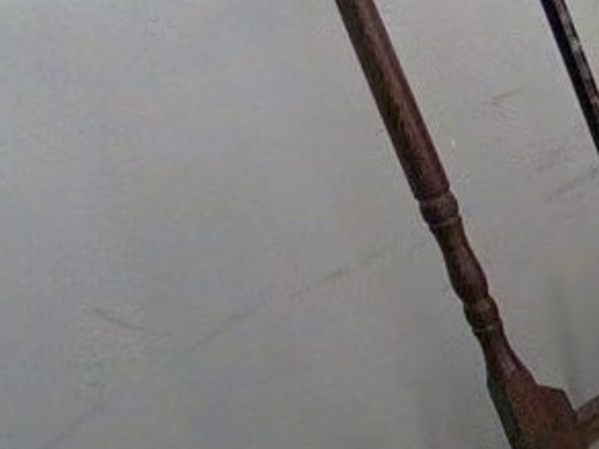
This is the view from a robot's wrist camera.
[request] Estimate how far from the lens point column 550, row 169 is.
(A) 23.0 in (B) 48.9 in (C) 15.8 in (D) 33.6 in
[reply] C
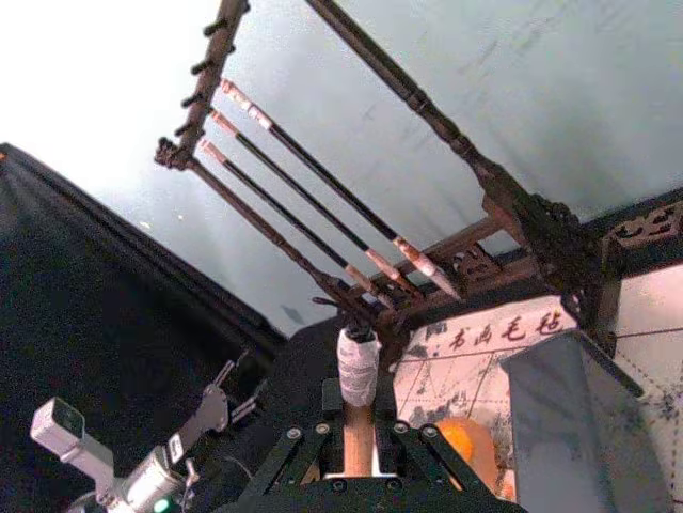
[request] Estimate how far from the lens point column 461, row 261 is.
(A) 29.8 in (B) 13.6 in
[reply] B
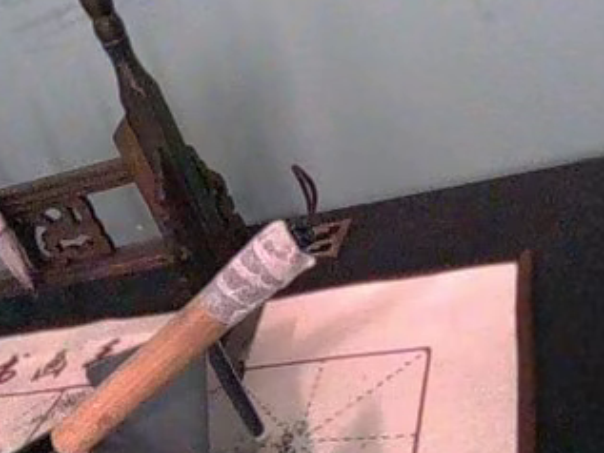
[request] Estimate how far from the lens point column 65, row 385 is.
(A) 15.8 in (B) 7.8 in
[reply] A
